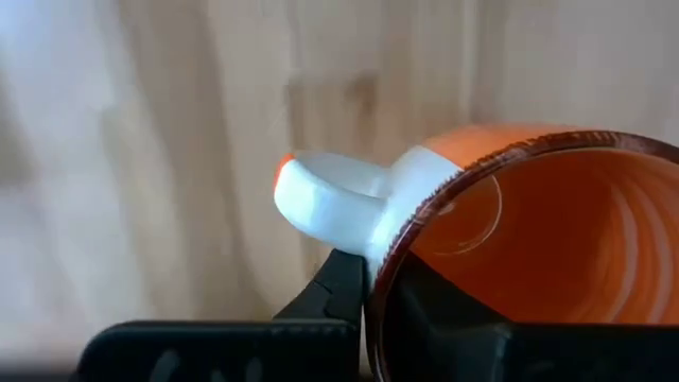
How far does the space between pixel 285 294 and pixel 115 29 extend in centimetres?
16.4

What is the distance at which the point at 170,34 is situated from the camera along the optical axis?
0.162 meters

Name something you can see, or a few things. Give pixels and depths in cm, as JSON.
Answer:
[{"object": "orange mug", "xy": [530, 227], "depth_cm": 12.6}]

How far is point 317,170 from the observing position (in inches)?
3.75

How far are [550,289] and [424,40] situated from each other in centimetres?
11.4

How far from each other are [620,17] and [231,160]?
0.190 m

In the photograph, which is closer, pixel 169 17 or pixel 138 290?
pixel 169 17

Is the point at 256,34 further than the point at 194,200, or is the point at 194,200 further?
the point at 194,200

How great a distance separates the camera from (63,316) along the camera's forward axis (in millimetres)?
223

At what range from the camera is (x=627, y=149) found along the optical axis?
69 mm

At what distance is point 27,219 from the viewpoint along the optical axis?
20.1 centimetres

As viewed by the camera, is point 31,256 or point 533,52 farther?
point 31,256

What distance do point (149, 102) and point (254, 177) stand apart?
0.064 m

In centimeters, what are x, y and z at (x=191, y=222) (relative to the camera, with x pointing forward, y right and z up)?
(19.4, -8.5, -1.6)

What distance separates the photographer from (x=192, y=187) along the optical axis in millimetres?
187

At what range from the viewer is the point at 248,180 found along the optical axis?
183 millimetres

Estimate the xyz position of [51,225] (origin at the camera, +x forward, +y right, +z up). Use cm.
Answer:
(20.1, -17.2, -1.8)

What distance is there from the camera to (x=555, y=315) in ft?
0.384
